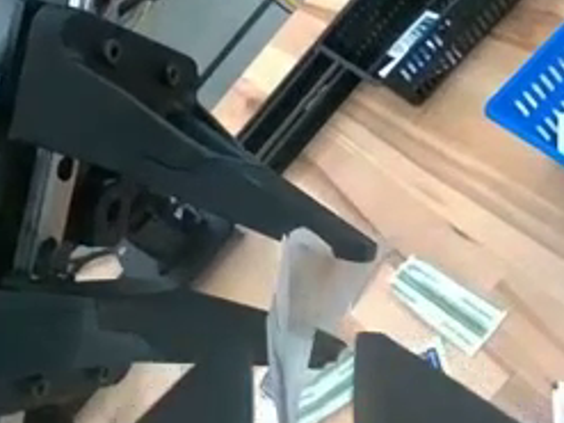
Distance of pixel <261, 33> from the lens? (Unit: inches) About 104.6 in.
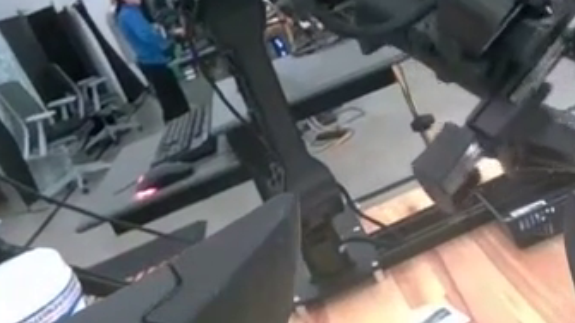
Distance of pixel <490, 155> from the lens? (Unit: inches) About 11.0 in.
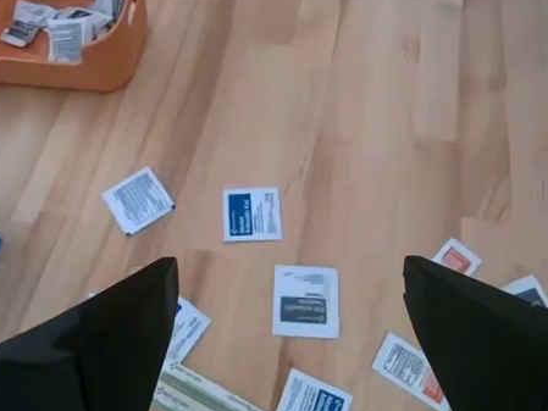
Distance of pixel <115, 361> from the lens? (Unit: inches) About 2.7 in.
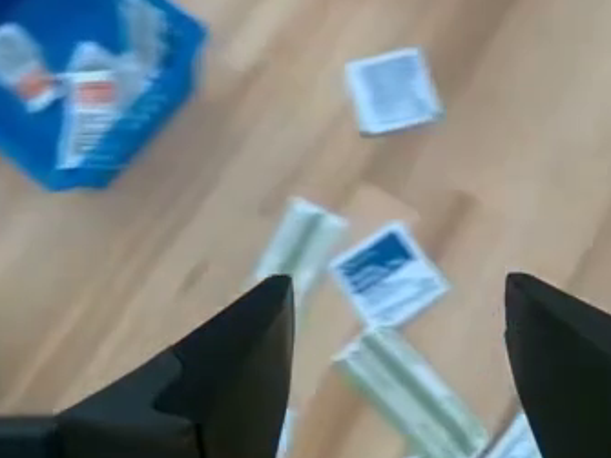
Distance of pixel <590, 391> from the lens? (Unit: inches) About 2.9 in.
